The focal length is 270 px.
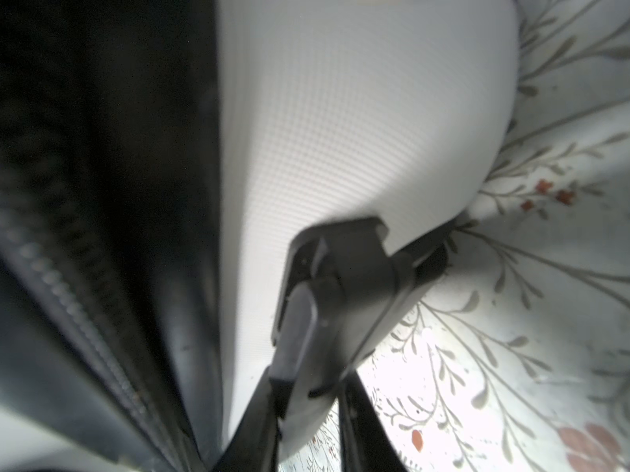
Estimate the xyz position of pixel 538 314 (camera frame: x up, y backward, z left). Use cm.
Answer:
(-2.2, -8.2, -6.8)

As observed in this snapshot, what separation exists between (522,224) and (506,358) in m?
0.04

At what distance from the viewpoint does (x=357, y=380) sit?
84mm

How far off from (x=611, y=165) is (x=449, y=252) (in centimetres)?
5.1

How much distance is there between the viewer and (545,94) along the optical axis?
0.240 ft

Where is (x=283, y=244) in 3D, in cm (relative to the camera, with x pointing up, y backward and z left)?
(-0.2, -6.3, 0.8)

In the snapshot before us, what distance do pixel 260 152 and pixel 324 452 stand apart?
0.949 ft

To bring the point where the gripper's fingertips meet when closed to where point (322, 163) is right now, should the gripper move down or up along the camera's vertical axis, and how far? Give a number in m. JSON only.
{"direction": "up", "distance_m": 0.062}

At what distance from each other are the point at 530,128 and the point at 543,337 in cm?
5.8

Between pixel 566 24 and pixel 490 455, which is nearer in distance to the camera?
pixel 566 24

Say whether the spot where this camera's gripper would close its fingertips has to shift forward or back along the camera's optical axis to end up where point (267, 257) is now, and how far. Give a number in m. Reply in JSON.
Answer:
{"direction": "back", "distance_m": 0.031}

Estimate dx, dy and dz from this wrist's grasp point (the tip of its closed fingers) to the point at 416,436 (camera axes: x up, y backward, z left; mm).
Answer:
(-47, -42, -54)

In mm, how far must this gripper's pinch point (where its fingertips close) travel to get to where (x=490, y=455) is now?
74

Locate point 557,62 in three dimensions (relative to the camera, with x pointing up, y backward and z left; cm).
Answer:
(4.3, -7.0, -6.4)

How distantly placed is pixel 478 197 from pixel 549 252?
0.085 feet

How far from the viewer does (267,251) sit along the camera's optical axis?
6.3cm

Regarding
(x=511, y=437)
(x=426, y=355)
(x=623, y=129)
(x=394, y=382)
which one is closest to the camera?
(x=623, y=129)

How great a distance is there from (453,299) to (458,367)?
27 mm

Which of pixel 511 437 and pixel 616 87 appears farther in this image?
pixel 511 437

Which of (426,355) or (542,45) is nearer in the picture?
(542,45)

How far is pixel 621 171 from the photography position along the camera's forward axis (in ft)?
0.21

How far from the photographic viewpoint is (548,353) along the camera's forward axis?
0.08 meters

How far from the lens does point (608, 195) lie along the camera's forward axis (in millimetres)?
65

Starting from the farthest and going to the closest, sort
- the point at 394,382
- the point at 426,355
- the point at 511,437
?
the point at 394,382, the point at 426,355, the point at 511,437

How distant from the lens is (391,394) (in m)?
0.15

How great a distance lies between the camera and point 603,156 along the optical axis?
0.213 ft

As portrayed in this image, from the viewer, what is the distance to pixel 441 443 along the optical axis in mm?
123
